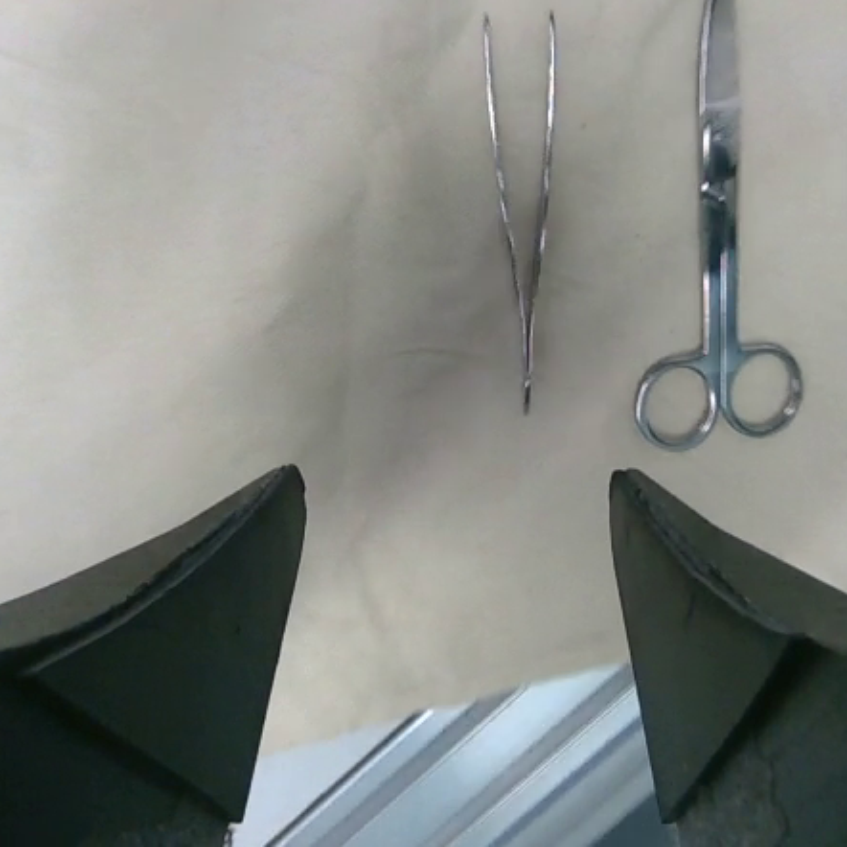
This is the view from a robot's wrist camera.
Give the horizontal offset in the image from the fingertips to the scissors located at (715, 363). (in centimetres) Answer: Roughly 7.2 centimetres right.
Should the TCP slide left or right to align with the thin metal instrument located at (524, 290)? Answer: I'm going with right.
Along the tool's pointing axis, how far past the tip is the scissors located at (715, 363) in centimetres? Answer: About 6.7 centimetres, forward only.
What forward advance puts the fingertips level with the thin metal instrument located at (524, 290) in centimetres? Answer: I'd say 7.1 centimetres.
